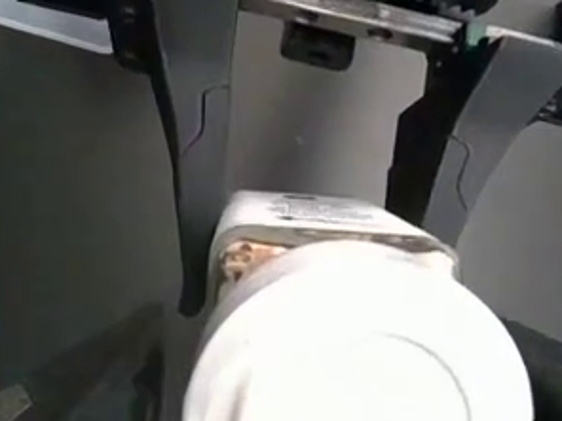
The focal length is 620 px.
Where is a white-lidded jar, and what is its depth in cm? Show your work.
Position in the image: (355, 418)
Opposite edges: (194, 370), (531, 402)
Apparent span = √((531 - 194)² + (402 - 370)²) = 339 px
True span ≈ 4.0 cm
Depth = focal length × true span / apparent span = 620 × 4.0 / 339 = 7.3 cm
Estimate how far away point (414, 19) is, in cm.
15.3
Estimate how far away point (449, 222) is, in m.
0.152
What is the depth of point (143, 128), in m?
0.382
